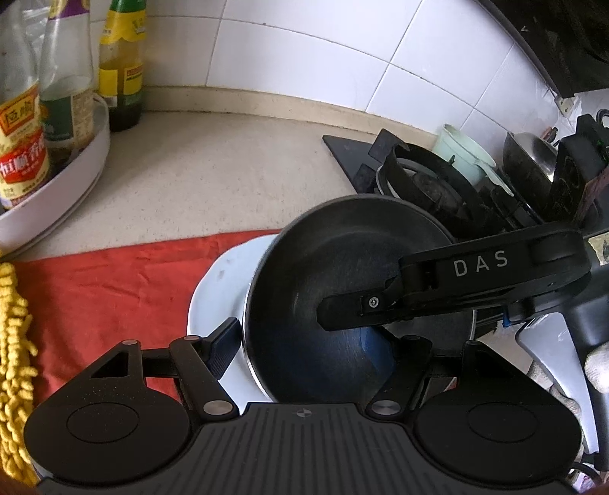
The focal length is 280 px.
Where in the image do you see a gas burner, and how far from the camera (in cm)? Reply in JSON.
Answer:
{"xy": [430, 187], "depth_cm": 43.0}

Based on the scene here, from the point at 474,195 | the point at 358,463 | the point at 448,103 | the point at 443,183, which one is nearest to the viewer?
the point at 358,463

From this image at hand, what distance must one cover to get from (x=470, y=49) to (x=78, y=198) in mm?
748

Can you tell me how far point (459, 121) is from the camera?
0.603 m

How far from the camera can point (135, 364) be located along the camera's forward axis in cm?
7.3

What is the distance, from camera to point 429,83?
49.1 centimetres

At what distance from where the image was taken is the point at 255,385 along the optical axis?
0.552 ft

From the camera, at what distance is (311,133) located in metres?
0.467

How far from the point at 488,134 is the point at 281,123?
0.655 m

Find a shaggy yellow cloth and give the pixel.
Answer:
[15, 343]

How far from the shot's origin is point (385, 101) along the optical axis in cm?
51.2

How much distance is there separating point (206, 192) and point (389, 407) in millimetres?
293

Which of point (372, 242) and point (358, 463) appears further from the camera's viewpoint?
point (372, 242)

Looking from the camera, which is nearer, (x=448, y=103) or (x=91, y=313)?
(x=91, y=313)

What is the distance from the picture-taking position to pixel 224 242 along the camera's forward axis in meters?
0.262

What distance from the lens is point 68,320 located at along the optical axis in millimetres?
165

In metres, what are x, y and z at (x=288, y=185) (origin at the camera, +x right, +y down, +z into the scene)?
(-0.018, -0.092, 0.353)

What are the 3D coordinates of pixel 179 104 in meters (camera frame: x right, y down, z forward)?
(-0.200, -0.247, 0.380)

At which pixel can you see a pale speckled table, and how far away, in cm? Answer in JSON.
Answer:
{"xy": [228, 171], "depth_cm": 33.3}

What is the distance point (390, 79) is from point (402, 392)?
580 millimetres
